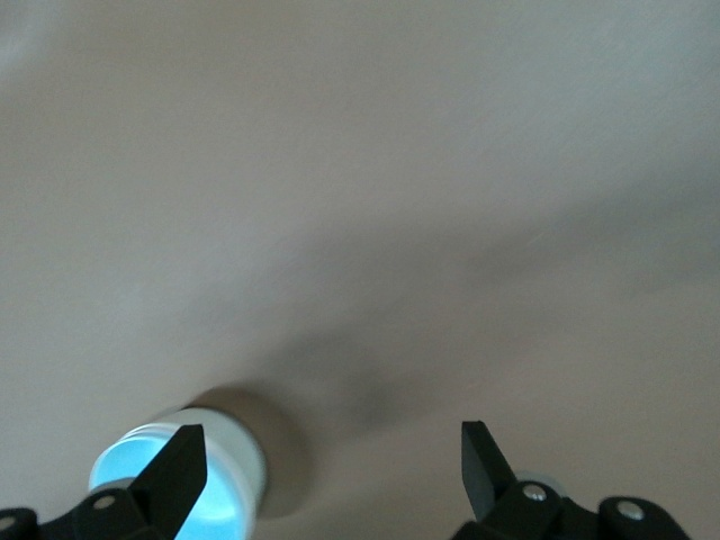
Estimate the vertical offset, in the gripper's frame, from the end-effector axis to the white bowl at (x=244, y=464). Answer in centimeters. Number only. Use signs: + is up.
-9.3
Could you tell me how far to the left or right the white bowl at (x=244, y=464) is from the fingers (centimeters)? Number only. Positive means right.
-7.2
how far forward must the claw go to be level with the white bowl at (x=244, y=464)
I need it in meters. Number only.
0.134
